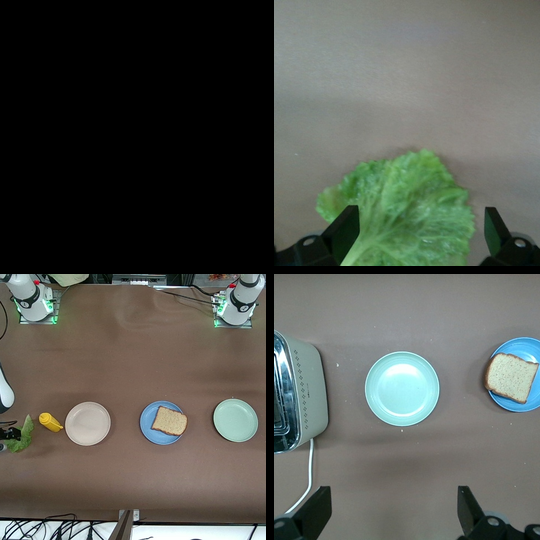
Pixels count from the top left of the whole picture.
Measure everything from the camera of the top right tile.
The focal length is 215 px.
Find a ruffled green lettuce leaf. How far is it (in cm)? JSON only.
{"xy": [406, 205], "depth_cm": 16.9}
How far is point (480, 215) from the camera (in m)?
0.18
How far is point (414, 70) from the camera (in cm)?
17.9
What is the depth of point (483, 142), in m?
0.18
